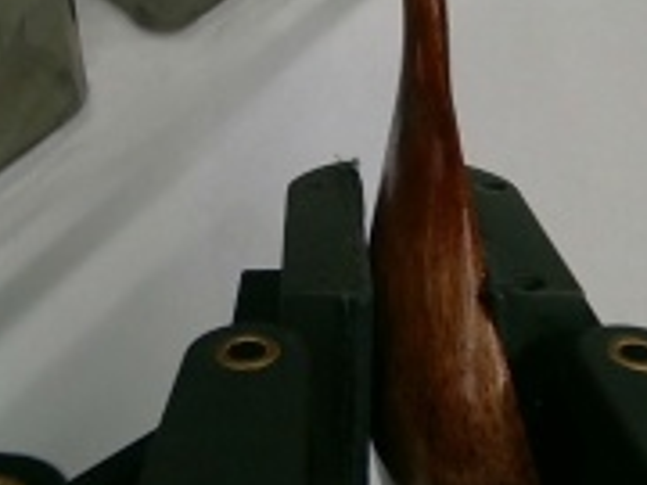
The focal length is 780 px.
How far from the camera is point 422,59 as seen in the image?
0.09 meters

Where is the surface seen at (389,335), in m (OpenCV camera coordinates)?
(0.007, 0.009, 0.079)

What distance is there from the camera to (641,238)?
0.21 m

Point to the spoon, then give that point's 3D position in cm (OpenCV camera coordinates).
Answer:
(433, 289), at (1.1, 0.5, 7.9)

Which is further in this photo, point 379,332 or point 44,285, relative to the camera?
point 44,285

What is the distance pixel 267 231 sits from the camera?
195 millimetres

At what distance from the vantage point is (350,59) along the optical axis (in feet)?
0.74

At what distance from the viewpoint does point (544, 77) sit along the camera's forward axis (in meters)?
0.23

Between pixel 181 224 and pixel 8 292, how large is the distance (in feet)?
0.14

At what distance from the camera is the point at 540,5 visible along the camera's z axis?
24.7 centimetres

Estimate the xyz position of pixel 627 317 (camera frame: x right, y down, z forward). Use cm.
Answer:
(7.7, 1.9, 19.8)

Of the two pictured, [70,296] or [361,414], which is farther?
[70,296]

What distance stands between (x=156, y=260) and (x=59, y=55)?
53 millimetres

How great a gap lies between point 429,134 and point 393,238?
13 mm

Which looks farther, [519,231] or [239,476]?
[519,231]

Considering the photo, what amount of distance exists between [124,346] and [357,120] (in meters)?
0.09

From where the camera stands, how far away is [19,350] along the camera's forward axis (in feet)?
0.57

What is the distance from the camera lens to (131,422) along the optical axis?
169mm
